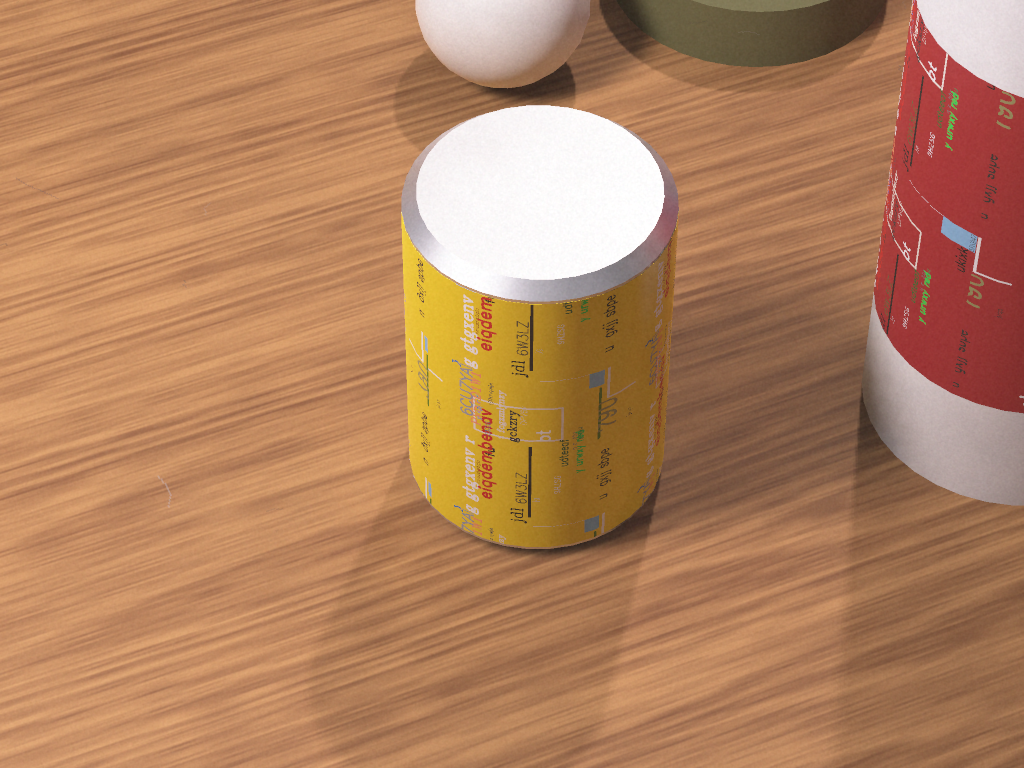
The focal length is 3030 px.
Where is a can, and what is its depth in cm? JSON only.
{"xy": [538, 323], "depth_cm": 79.0}
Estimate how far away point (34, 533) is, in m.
0.87
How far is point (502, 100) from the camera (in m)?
0.99
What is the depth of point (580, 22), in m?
0.97
